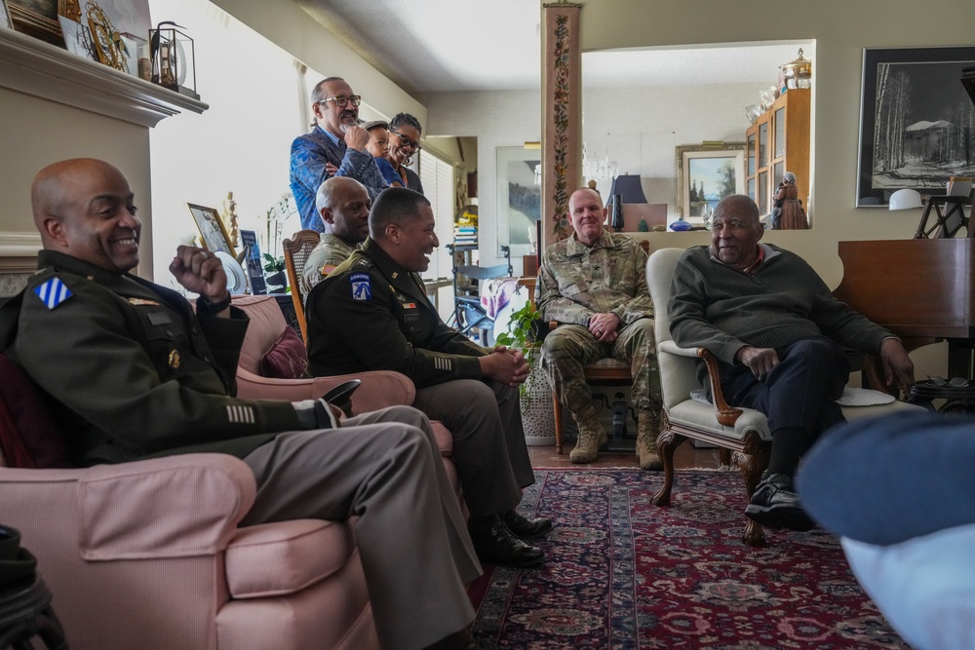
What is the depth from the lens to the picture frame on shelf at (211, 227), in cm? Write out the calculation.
Edges: (188, 203), (234, 257)
Physical span across the view ~ 36.0 cm
Span in pixels = sqrt((234 - 188)**2 + (257 - 203)**2) = 71 px
Focal length ~ 870 px
Depth = focal length * physical span / span in pixels = 870 * 36.0 / 71 = 441.1 cm
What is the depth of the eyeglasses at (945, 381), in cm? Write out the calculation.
Edges: (926, 380), (970, 383)
Physical span across the view ~ 15.0 cm
Span in pixels = sqrt((970 - 926)**2 + (383 - 380)**2) = 44 px
Depth = focal length * physical span / span in pixels = 870 * 15.0 / 44 = 296.6 cm
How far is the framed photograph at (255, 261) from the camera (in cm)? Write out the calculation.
Edges: (245, 229), (260, 294)
Physical span across the view ~ 38.1 cm
Span in pixels = sqrt((260 - 245)**2 + (294 - 229)**2) = 67 px
Depth = focal length * physical span / span in pixels = 870 * 38.1 / 67 = 494.7 cm
